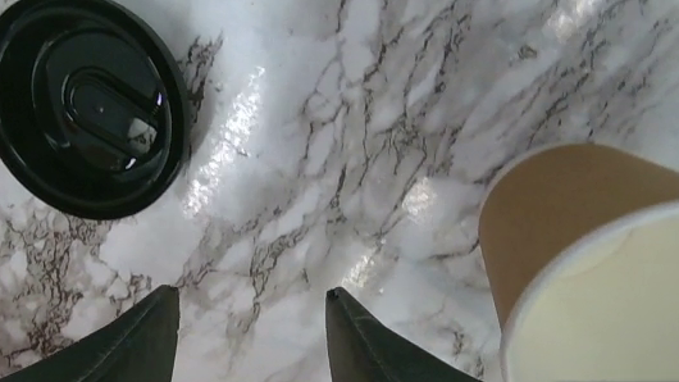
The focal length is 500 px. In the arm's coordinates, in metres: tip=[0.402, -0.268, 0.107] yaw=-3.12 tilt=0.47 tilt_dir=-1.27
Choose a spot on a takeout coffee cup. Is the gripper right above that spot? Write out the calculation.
Takeout coffee cup: at (580, 218)
Spot straight below the gripper: (284, 195)
Offset right in the image ≈ 0.091 m
Offset up in the image ≈ 0.026 m (measured in the arm's xy plane; from this camera angle, the point appears below the landing spot)
Image right, in the arm's axes = (cos(yaw), sin(yaw)) = (cos(-3.12), sin(-3.12)) = (-1.000, -0.022)
Image up, in the arm's axes = (-sin(yaw), cos(yaw)) = (0.022, -1.000)
Move = offset right × image right + offset up × image up = 0.091 × (-1.000, -0.022) + 0.026 × (0.022, -1.000) = (-0.090, -0.028) m
Goal = tip + move = (0.402, -0.268) + (-0.090, -0.028) = (0.312, -0.296) m
Length of the move = √((-0.090)² + (-0.028)²) = 0.094 m
Lined up (within 0.02 m)? 0.094 ≥ 0.02, so no
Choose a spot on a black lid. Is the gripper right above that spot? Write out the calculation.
Black lid: at (82, 90)
Spot straight below the gripper: (284, 195)
Offset right in the image ≈ -0.086 m
Offset up in the image ≈ 0.046 m
Image right, in the arm's axes = (cos(yaw), sin(yaw)) = (cos(-3.12), sin(-3.12)) = (-1.000, -0.022)
Image up, in the arm's axes = (-sin(yaw), cos(yaw)) = (0.022, -1.000)
Move = offset right × image right + offset up × image up = -0.086 × (-1.000, -0.022) + 0.046 × (0.022, -1.000) = (0.087, -0.044) m
Goal = tip + move = (0.402, -0.268) + (0.087, -0.044) = (0.489, -0.312) m
Length of the move = √(0.087² + (-0.044)²) = 0.097 m
Lined up (within 0.02 m)? 0.097 ≥ 0.02, so no
